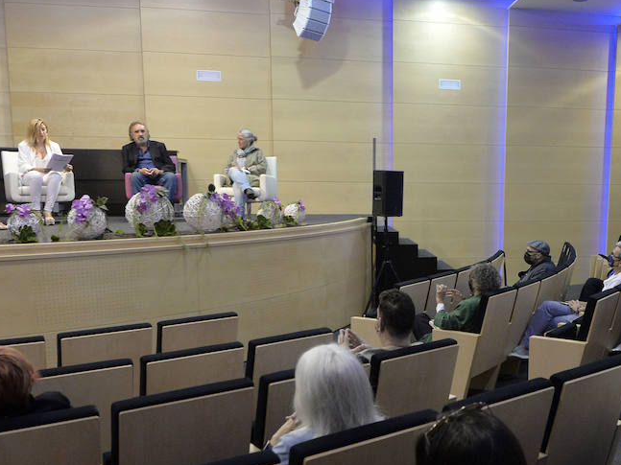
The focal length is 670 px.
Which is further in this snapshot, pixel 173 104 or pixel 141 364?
pixel 173 104

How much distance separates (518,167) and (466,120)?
1.10m

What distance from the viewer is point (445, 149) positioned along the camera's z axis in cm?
986

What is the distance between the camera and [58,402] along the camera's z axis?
7.37ft

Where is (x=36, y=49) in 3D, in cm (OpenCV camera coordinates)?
(-340, -230, 933)

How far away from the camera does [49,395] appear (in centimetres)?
228

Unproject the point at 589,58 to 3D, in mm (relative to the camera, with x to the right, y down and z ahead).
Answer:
(4309, -2689, 10064)

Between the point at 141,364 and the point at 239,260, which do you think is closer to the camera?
the point at 141,364

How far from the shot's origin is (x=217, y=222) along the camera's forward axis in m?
5.74

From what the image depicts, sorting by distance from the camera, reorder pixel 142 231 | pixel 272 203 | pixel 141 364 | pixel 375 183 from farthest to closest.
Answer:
pixel 375 183 → pixel 272 203 → pixel 142 231 → pixel 141 364

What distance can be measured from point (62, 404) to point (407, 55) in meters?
8.31

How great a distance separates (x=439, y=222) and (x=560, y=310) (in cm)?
495

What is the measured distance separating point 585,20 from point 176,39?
5993mm

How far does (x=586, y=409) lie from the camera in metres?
2.26

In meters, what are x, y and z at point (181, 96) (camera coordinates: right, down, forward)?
(-1.66, -1.80, 9.48)

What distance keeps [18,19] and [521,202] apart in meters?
7.25

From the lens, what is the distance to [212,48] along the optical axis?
9.47 m

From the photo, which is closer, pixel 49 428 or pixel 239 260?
pixel 49 428

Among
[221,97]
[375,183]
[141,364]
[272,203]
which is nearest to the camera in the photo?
[141,364]

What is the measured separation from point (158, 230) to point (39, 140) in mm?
1681

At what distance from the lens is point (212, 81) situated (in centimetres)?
947

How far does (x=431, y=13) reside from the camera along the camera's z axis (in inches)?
381

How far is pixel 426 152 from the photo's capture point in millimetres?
9821
